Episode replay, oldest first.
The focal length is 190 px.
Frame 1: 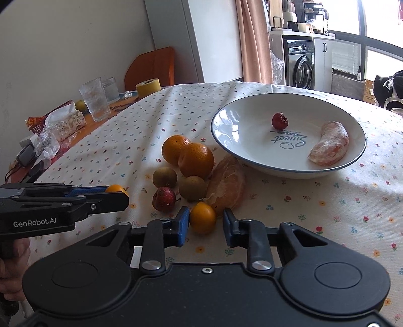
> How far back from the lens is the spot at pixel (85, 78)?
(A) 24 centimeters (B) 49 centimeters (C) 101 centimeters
(C) 101 centimeters
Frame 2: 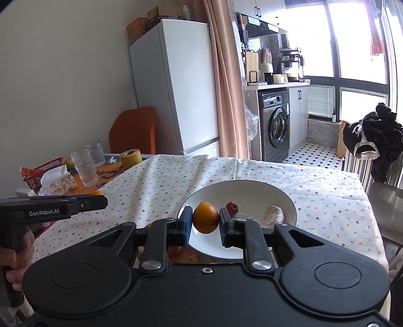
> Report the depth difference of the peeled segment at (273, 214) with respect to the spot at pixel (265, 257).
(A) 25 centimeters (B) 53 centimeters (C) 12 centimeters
(A) 25 centimeters
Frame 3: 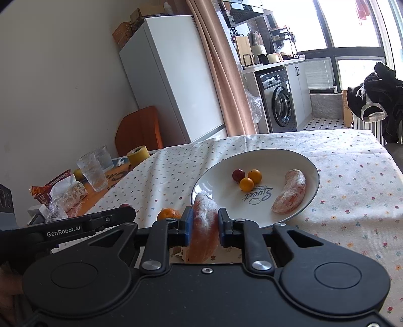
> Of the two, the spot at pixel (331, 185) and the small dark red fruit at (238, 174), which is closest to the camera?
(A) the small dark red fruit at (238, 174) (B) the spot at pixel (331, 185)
(B) the spot at pixel (331, 185)
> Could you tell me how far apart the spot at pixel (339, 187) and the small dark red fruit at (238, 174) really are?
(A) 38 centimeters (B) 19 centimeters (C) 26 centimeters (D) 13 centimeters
(B) 19 centimeters
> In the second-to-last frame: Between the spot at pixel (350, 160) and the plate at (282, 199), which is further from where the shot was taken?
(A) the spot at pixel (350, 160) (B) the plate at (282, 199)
(A) the spot at pixel (350, 160)
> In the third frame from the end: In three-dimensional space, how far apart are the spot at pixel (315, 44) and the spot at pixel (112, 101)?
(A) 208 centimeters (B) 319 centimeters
(A) 208 centimeters
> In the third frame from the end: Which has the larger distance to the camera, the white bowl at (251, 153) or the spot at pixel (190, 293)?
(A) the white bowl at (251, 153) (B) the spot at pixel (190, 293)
(A) the white bowl at (251, 153)
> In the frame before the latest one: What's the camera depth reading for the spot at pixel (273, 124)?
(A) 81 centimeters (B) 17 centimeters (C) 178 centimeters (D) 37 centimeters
(C) 178 centimeters
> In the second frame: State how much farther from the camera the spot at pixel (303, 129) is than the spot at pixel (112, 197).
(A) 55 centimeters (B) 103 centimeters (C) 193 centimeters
(C) 193 centimeters
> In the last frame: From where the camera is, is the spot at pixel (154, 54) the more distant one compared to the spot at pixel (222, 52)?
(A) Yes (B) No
(B) No
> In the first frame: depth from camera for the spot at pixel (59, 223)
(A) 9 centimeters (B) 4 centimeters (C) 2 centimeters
(A) 9 centimeters
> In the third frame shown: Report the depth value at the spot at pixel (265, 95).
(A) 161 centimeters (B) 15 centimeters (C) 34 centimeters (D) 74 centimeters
(A) 161 centimeters
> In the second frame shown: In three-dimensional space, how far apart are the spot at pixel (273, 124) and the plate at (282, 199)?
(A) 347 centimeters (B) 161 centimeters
(B) 161 centimeters
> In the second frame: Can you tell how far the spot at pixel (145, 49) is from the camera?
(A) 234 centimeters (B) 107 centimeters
(B) 107 centimeters
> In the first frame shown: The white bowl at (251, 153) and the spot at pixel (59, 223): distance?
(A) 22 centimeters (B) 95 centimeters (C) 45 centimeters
(A) 22 centimeters
